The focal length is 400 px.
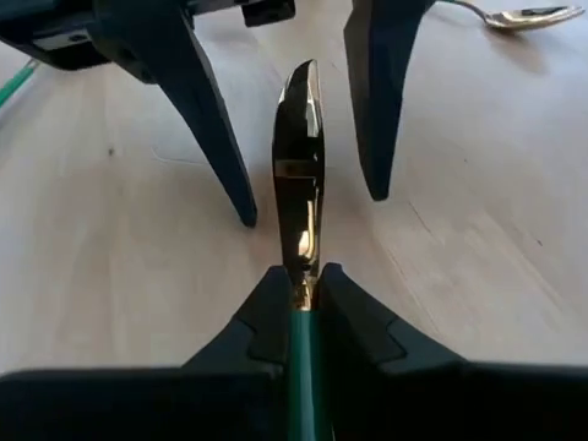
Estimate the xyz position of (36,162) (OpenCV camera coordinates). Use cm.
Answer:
(-11.0, -2.5, 16.2)

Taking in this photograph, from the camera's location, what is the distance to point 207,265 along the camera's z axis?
0.133 meters

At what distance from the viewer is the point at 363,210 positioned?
154 mm

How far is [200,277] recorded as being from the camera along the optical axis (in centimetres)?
13.0

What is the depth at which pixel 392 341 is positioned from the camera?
6.6 centimetres

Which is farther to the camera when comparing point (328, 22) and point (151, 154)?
point (328, 22)

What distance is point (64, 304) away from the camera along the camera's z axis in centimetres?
12.0

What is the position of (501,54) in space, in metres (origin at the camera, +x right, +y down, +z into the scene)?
(0.124, -0.099, 0.245)

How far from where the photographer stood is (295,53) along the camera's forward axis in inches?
9.30

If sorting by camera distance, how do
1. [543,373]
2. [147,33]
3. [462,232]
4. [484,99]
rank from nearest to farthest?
[543,373] < [147,33] < [462,232] < [484,99]

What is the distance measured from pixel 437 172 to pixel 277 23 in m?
0.160

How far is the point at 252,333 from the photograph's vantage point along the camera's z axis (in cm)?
6.6

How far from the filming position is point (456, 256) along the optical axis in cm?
14.2

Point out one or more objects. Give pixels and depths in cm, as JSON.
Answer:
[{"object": "gold-bladed knife", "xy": [298, 195], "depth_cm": 13.2}]

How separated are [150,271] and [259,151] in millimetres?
73

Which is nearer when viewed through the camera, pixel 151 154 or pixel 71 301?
pixel 71 301

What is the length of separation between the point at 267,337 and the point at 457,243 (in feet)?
0.337

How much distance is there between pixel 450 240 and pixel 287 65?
0.138m
